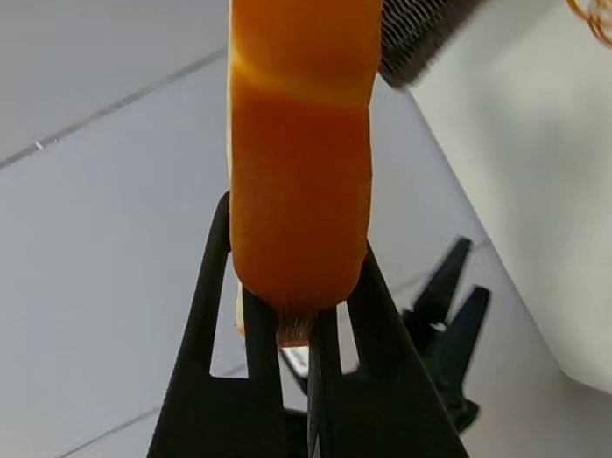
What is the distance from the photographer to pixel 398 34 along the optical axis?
1.905 feet

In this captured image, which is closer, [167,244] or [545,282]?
[545,282]

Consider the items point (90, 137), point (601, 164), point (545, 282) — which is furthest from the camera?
point (90, 137)

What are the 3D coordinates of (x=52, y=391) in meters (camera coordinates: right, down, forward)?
(-0.346, 0.223, 0.739)

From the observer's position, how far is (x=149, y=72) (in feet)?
2.551

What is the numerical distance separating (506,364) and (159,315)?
1.551ft

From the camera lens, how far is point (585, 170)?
1.757 ft

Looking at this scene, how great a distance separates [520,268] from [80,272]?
1.872ft

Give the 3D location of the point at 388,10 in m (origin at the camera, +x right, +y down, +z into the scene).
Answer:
(0.080, -0.218, 0.585)

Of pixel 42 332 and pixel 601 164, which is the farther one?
pixel 42 332

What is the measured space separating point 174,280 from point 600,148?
0.516m

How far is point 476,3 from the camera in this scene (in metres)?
0.414

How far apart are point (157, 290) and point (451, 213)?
42.0 centimetres

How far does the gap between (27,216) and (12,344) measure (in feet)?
0.586

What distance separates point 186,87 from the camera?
78.8 cm

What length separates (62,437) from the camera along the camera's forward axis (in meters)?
0.737

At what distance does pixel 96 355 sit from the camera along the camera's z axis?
2.459 feet

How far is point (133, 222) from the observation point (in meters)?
0.767

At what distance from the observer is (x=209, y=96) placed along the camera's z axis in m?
0.792

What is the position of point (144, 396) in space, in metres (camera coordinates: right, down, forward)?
(-0.221, 0.229, 0.754)

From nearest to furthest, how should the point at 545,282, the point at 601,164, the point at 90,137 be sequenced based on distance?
the point at 601,164
the point at 545,282
the point at 90,137

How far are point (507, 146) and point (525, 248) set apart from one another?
134 mm

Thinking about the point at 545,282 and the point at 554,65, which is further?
the point at 545,282
